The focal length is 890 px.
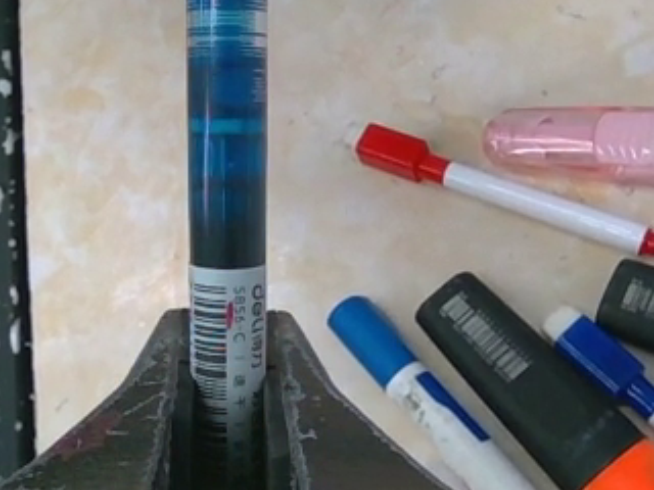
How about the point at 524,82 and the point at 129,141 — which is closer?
the point at 524,82

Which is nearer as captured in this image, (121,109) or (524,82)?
(524,82)

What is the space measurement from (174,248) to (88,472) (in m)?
0.257

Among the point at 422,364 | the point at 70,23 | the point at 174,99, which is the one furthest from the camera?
the point at 70,23

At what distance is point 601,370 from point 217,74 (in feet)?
0.628

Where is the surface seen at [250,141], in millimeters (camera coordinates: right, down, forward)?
(-9, -12, 105)

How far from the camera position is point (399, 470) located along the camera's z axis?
84 millimetres

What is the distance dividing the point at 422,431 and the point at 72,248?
6.25 inches

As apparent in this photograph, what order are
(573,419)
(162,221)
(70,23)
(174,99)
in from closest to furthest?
(573,419) → (162,221) → (174,99) → (70,23)

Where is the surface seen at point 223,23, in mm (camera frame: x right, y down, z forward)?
(-12, -26, 102)

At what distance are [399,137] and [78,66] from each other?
164 mm

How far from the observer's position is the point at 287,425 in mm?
96

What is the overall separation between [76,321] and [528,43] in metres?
0.198

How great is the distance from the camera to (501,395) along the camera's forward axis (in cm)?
26.5

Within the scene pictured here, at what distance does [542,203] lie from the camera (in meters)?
0.290

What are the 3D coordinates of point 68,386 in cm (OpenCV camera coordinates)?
(-9.6, 5.3, 32.4)

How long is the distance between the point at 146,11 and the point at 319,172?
4.98 inches

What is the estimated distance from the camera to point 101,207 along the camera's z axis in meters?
0.353

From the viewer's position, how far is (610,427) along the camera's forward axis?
9.89 inches

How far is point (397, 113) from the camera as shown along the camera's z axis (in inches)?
12.99

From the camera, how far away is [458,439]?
0.262 metres

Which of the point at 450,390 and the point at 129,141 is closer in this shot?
the point at 450,390

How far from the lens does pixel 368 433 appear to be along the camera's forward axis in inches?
3.71
